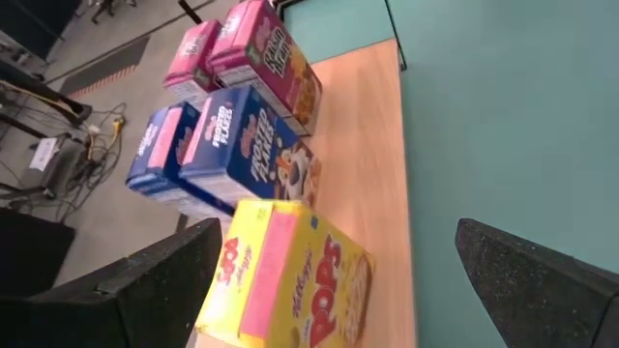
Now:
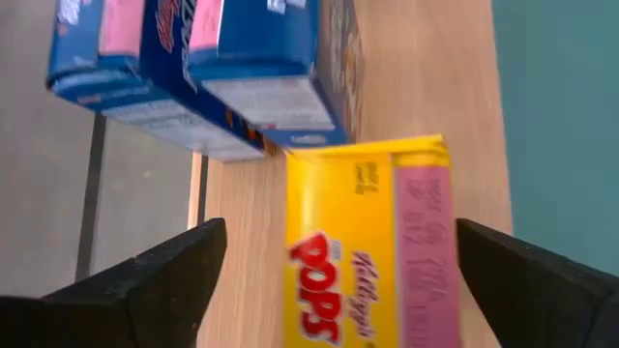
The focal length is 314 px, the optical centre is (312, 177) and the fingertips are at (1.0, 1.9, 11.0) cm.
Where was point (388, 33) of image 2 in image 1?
[337, 146]
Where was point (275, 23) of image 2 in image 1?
[214, 151]
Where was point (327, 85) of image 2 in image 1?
[248, 179]
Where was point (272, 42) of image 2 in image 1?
[212, 159]
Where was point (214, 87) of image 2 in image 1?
[194, 181]
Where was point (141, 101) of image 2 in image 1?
[165, 189]
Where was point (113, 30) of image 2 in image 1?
[154, 157]
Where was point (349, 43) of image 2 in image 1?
[284, 155]
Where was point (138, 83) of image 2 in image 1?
[162, 180]
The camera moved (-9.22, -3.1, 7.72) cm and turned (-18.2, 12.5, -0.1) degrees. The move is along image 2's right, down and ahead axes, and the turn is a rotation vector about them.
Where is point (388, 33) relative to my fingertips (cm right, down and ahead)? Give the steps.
Match in image 1: (337, 146)
Lens distortion: small
Corrected for the turn = (337, 146) rotated by (18.2, -12.5, 0.1) degrees = (267, 37)
Shift in x = 267 - 388 = -121 px
Pixels from centre = 267 - 312 = -45 px
Depth = (focal length * move right - pixels from centre * move ahead) / shift = (314 * (-9.22) - (-45) * 7.72) / (-121) = (-2895.08 - (-347.4)) / (-121) = -2547.68 / (-121) = 21.1 cm
Right of the camera: about 5.2 cm
Down from the camera: about -9.8 cm
Offset = (right, down, depth) - fingertips = (5.2, -9.8, 21.1) - (1.0, 1.9, 11.0) = (4.2, -11.7, 10.1) cm
Between the fingers? no
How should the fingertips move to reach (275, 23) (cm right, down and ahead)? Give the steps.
Match in image 1: (214, 151)
Lens distortion: small
Corrected for the turn = (214, 151) rotated by (18.2, -12.5, 0.1) degrees = (118, 35)
Shift in x = 118 - 275 = -157 px
Pixels from centre = 118 - 312 = -194 px
Depth = (focal length * move right - pixels from centre * move ahead) / shift = (314 * (-9.22) - (-194) * 7.72) / (-157) = (-2895.08 - (-1497.68)) / (-157) = -1397.4 / (-157) = 8.9 cm
Right of the camera = (x - centre x) * depth / focal length = (275 - 312) * 8.9 / 314 = -1.0 cm
Down from the camera = (y - centre y) * depth / focal length = (23 - 177) * 8.9 / 314 = -4.4 cm
Offset = (right, down, depth) - fingertips = (-1.0, -4.4, 8.9) - (1.0, 1.9, 11.0) = (-2.0, -6.3, -2.1) cm
Between the fingers? no
